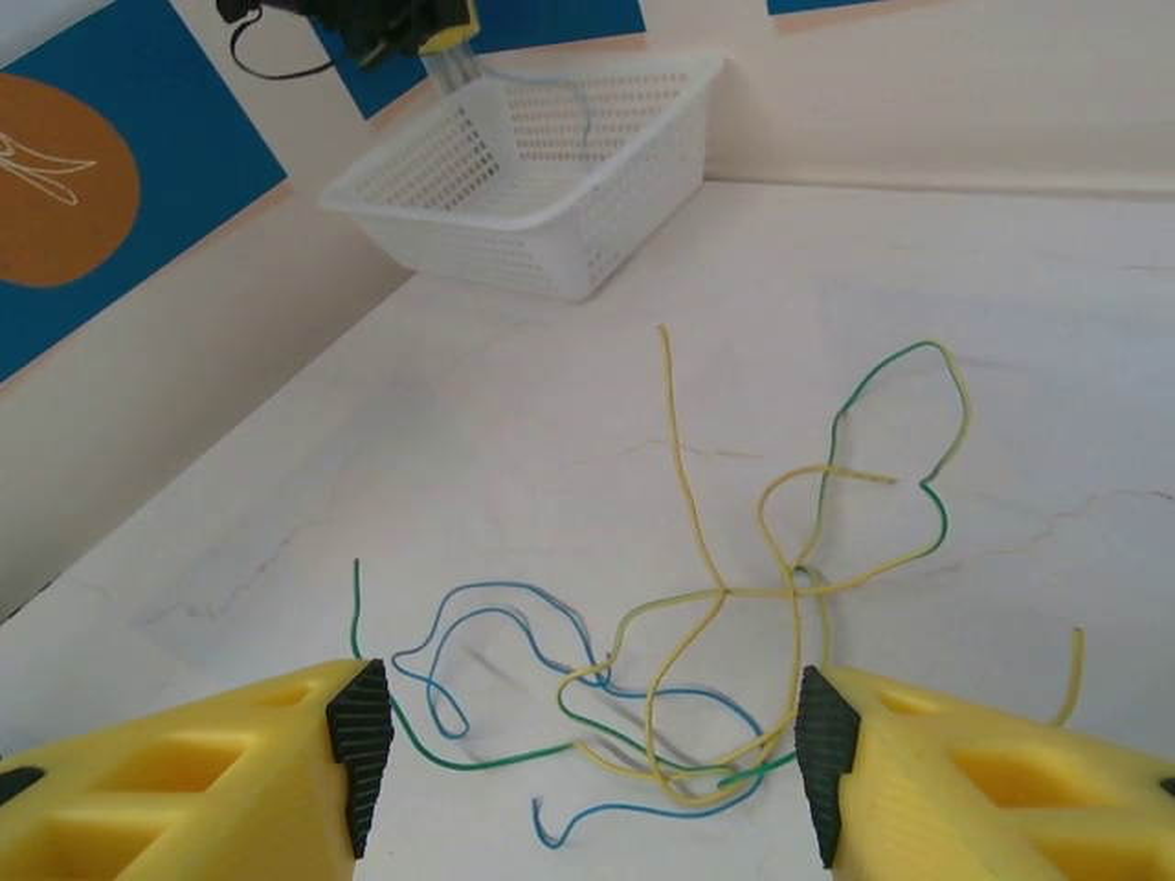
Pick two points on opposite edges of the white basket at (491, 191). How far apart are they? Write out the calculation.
Physical size ≈ 33.0 cm
Opposite edges: (350, 169), (701, 178)
Apparent size = √((701 - 350)² + (178 - 169)²) = 351 px
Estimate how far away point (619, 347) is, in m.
0.542
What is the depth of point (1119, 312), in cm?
40.0
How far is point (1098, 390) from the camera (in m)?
0.370
